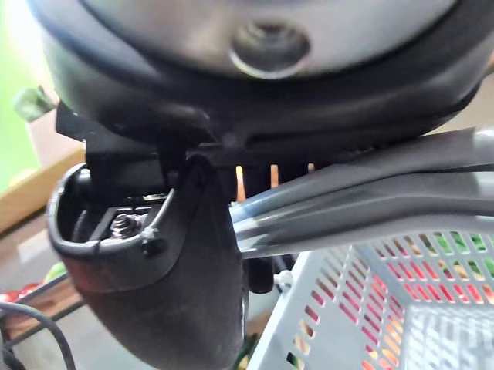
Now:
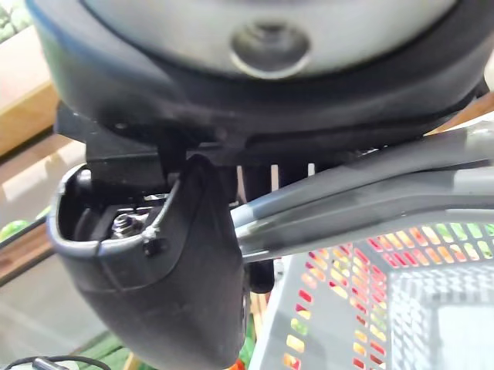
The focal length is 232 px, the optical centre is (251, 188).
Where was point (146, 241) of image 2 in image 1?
on the gripper
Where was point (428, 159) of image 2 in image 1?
moved
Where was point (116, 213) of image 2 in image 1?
on the gripper
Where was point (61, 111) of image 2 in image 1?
on the gripper
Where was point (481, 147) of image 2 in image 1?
moved
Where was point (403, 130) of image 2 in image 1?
on the gripper
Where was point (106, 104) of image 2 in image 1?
on the gripper
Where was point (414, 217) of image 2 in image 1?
moved
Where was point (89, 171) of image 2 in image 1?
on the gripper
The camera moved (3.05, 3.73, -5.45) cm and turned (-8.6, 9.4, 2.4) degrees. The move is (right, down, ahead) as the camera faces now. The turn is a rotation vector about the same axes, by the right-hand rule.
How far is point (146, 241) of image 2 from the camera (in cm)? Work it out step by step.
In image 1: it moves with the camera, so can't triangulate
Estimated depth ≈ 4.9 cm
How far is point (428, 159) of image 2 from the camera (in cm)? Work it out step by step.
In image 1: it moved, so can't triangulate
Estimated depth ≈ 6.4 cm
